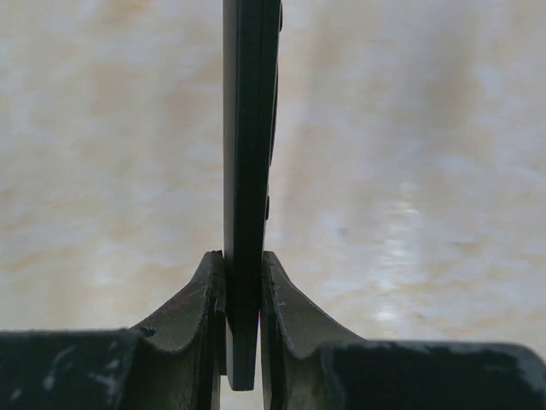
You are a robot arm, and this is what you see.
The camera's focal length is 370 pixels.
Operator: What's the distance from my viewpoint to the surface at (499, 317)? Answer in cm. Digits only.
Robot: 26.1
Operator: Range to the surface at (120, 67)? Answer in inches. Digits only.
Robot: 10.3
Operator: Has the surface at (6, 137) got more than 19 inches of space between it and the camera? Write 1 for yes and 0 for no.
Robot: 0
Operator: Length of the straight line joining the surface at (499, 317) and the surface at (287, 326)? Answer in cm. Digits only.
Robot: 24.7
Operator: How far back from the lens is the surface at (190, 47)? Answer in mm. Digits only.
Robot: 257
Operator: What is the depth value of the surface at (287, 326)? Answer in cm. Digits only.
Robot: 7.6
